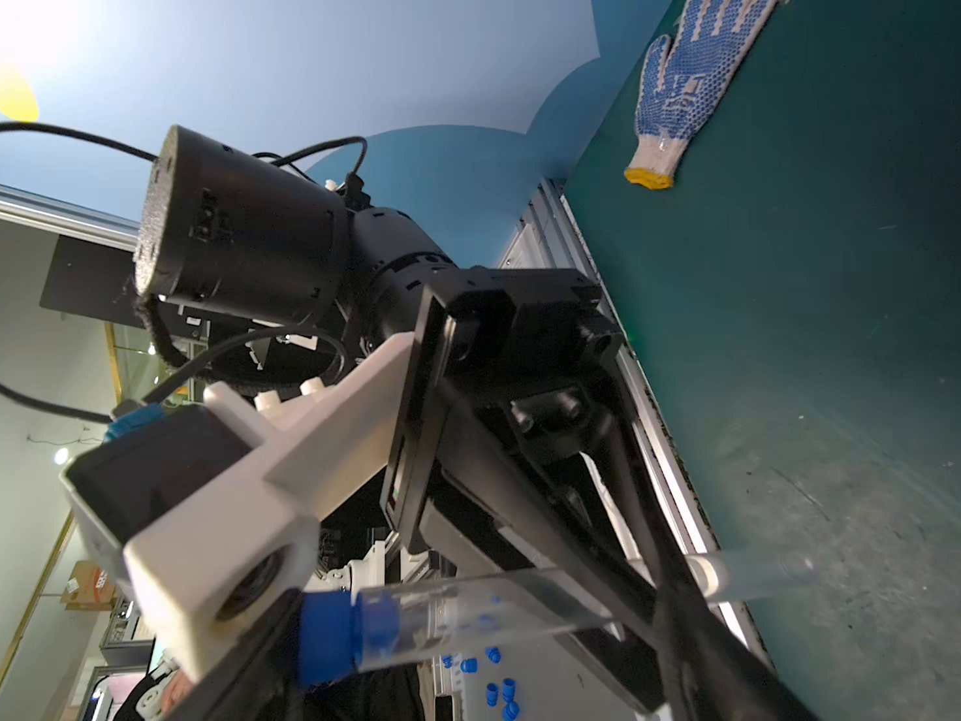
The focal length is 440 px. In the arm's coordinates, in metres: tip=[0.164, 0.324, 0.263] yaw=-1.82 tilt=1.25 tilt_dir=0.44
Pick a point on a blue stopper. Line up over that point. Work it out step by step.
Blue stopper: pixel (335, 638)
Going straight down, the gripper lands at: (516, 614)
Error right in the picture ~ -0.012 m
Error up in the picture ~ -0.004 m
Picture right, in the arm's axes = (cos(yaw), sin(yaw)) = (cos(-1.82), sin(-1.82)) = (-0.247, -0.969)
Picture up, in the arm's axes = (-sin(yaw), cos(yaw)) = (0.969, -0.247)
Move = error right * picture right + error up * picture up = -0.012 * (-0.247, -0.969) + (-0.004) * (0.969, -0.247) = (-0.001, 0.013) m
Target = tip + move = (0.164, 0.324) + (-0.001, 0.013) = (0.163, 0.337) m
Length of the move = sqrt((-0.001)**2 + 0.013**2) = 0.013 m
Lined up already (within 0.02 m)? 0.013 < 0.02, so yes
